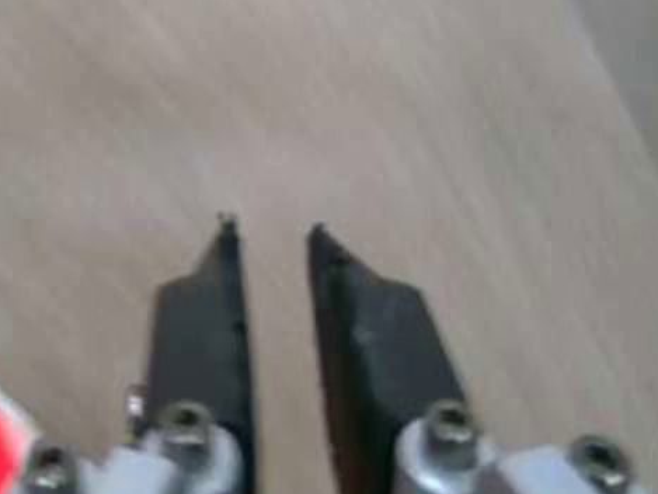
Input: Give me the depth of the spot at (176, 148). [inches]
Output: About 14.1 inches
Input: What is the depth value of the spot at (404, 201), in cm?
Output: About 36.6 centimetres
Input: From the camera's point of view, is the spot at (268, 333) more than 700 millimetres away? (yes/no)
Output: No
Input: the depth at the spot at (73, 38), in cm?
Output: About 39.1 centimetres
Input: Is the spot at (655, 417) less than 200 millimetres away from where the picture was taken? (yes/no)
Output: No
